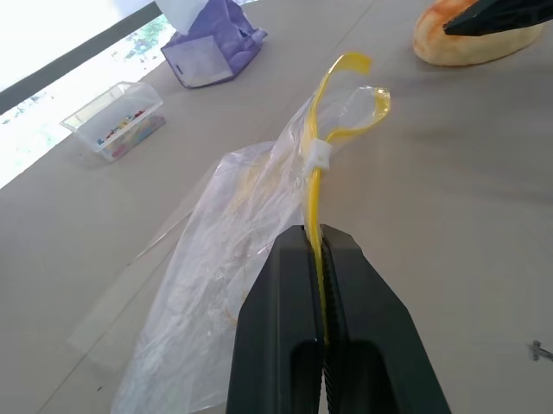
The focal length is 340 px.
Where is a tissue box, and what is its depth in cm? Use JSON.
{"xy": [212, 47], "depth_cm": 41.2}
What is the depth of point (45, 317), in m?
0.243
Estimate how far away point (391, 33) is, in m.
0.361
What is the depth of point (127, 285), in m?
0.235
